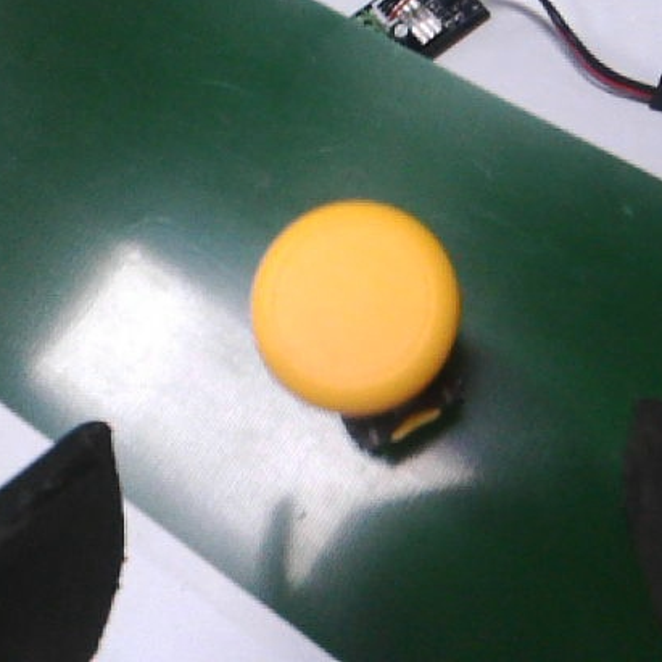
Operator: Which way is the yellow button from the hand, and how far along each of the hand's axes, in cm? No need to be exact. Positive means right and down and forward.
Robot: [0, -1, 4]
Operator: how much left or right till im lined up with the small circuit board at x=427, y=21
Answer in cm. No need to be exact. Use signs: + is right.
Robot: 2
Operator: What's the distance from my viewpoint to the small circuit board, in cm? No need to be exact.
Robot: 31
